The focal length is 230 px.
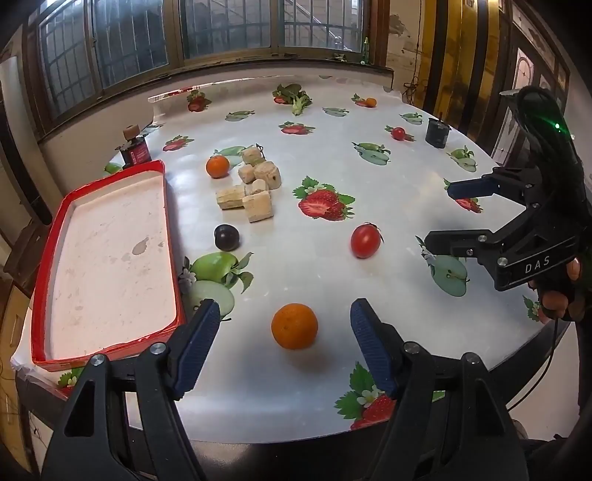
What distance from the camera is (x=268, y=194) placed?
25.2cm

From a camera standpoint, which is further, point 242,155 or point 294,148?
point 294,148

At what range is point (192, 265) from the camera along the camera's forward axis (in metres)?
0.226

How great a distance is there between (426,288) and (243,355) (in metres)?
0.188

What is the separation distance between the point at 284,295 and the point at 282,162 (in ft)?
0.764

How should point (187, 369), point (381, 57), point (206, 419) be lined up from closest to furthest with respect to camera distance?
point (187, 369)
point (206, 419)
point (381, 57)

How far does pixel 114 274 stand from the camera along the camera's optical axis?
20.7cm

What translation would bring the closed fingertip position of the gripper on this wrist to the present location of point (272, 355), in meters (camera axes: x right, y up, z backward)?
(-0.010, -0.055, -0.036)

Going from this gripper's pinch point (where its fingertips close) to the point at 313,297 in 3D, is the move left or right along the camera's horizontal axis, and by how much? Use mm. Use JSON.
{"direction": "right", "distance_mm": 27}

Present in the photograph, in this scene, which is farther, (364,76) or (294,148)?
(364,76)

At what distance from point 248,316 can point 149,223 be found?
18.8 centimetres

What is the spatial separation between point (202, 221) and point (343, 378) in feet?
0.755

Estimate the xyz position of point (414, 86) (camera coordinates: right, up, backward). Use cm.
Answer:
(90.7, 109.8, -112.3)

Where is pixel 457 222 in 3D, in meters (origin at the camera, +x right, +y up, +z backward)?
(0.257, 0.030, -0.266)

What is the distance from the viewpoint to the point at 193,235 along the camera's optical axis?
25.4 centimetres

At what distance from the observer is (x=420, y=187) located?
0.318 metres

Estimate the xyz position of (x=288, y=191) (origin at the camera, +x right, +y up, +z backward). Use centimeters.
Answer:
(0.5, 6.9, -30.3)

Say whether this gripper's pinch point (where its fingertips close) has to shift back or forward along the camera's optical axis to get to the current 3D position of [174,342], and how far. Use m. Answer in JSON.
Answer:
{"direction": "back", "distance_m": 0.053}

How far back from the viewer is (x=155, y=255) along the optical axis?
0.229 m

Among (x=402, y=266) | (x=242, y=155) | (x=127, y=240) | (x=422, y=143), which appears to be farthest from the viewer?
(x=422, y=143)

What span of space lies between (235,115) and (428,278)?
1.918 ft

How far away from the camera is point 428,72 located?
3.236 ft

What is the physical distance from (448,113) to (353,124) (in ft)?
3.690

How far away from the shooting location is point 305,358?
6.46 inches

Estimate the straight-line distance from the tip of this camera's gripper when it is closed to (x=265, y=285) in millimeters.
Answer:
82

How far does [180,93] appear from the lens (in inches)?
19.43

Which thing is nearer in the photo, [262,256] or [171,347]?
[171,347]
